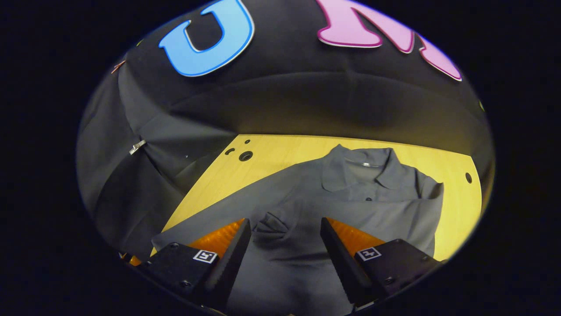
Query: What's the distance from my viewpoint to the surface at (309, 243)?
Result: 220 mm from the camera.
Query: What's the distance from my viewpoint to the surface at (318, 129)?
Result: 430 mm from the camera.
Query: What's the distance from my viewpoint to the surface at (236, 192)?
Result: 365 mm from the camera.
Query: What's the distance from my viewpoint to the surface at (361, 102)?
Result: 268 mm from the camera.
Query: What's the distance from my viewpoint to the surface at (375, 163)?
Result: 321 mm from the camera.
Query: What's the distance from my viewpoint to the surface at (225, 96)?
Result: 363 mm from the camera.
